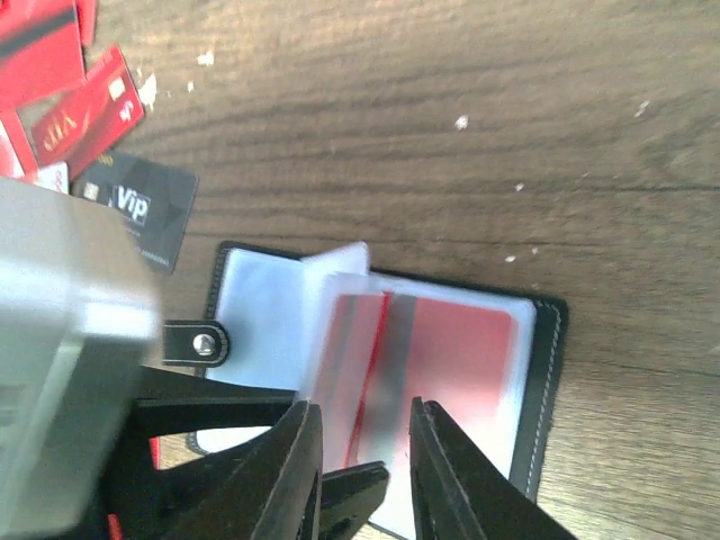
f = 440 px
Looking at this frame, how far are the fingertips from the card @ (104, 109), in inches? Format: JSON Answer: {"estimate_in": 10.0}
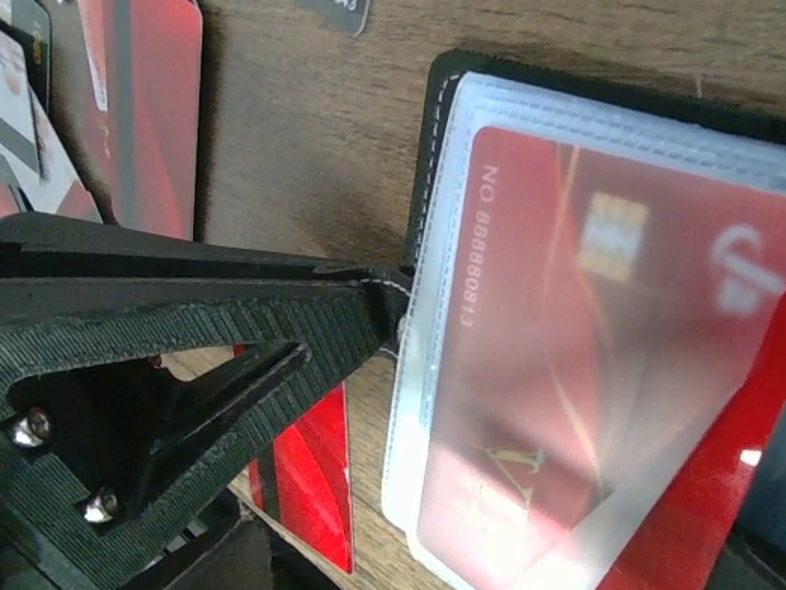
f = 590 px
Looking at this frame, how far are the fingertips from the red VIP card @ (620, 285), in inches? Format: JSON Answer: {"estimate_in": 1.9}
